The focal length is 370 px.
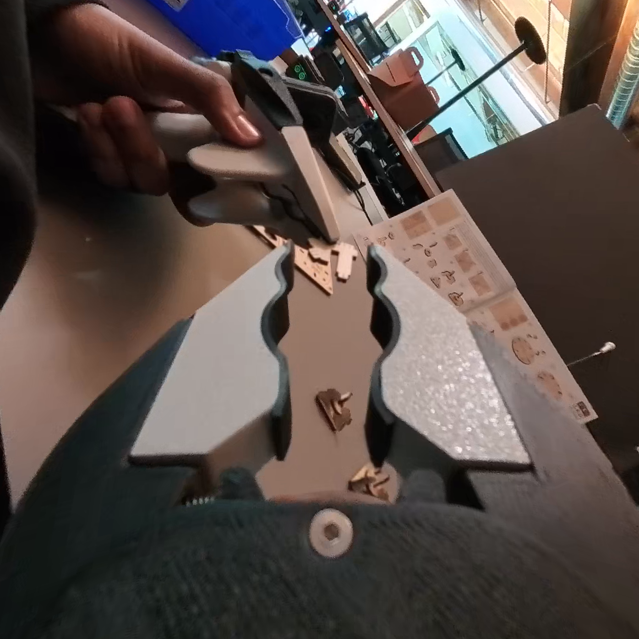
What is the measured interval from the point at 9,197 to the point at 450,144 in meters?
2.910

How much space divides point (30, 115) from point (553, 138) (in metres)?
0.664

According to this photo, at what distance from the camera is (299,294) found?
34.5 centimetres

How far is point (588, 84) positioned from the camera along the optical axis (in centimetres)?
403.7

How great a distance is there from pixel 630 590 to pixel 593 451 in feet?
0.068

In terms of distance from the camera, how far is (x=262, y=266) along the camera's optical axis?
11.6 centimetres

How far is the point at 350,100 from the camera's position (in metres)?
2.204

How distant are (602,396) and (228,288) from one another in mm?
542

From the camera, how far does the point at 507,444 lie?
0.067m

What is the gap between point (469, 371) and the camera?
0.080 metres

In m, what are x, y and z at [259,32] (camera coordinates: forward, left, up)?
(0.417, 0.072, 0.353)

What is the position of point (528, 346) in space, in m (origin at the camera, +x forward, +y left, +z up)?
(0.479, -0.275, -0.032)

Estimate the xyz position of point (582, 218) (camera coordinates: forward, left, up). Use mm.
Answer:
(506, -383, 149)

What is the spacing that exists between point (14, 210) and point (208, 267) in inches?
5.78

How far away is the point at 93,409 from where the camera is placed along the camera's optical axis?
7.5 cm

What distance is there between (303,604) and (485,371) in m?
0.054

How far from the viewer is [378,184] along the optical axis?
2023 millimetres

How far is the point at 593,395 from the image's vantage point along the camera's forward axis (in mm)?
471
